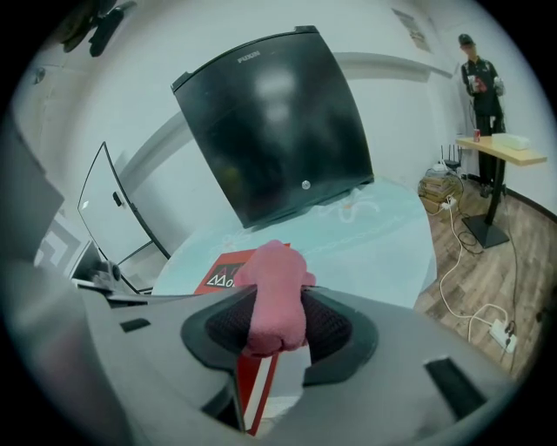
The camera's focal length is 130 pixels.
deeper object, point column 269, row 321 vs point column 352, row 246: Point column 352, row 246.
deeper of point column 315, row 187 and point column 328, row 243: Point column 315, row 187.
more distant of point column 241, row 162 / point column 270, row 215: Point column 270, row 215.
